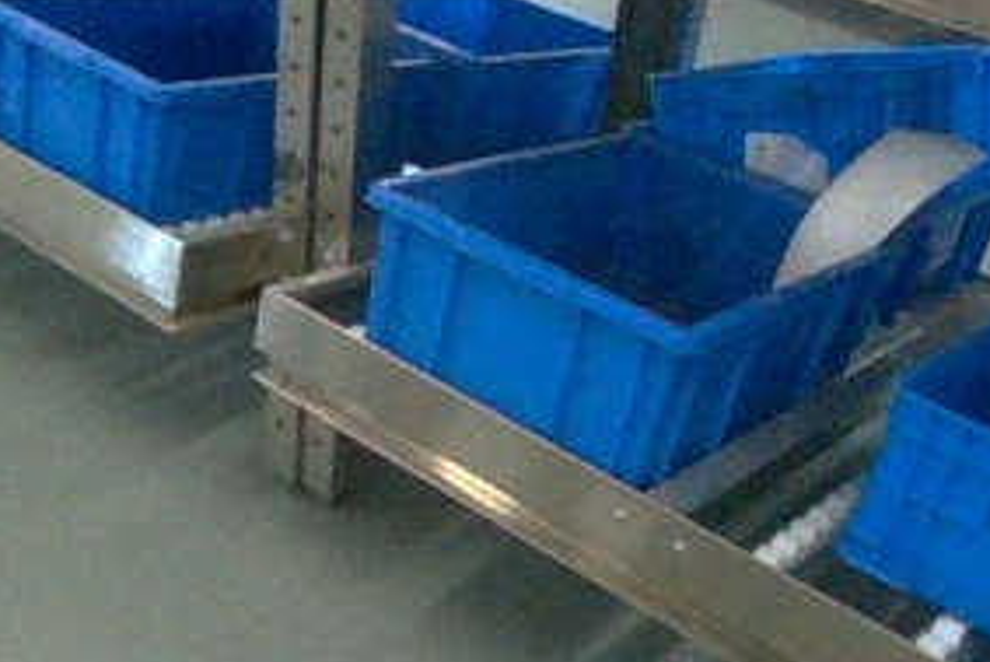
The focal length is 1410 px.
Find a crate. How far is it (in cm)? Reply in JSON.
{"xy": [481, 295], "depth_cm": 124.1}
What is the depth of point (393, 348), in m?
1.33
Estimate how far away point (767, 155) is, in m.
1.60
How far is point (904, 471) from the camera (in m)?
1.12
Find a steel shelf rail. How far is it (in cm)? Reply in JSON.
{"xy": [194, 274], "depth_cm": 149.5}
